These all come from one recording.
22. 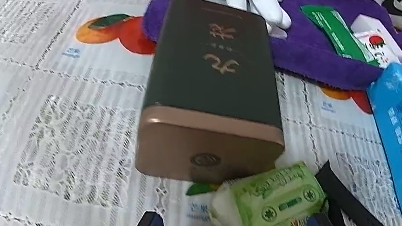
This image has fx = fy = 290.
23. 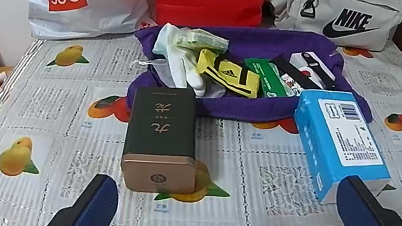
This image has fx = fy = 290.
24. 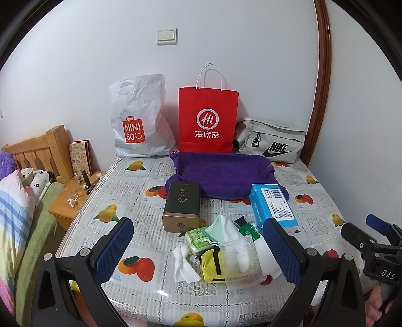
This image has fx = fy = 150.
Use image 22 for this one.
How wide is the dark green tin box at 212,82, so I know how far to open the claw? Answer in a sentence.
It measures about 0.075 m.
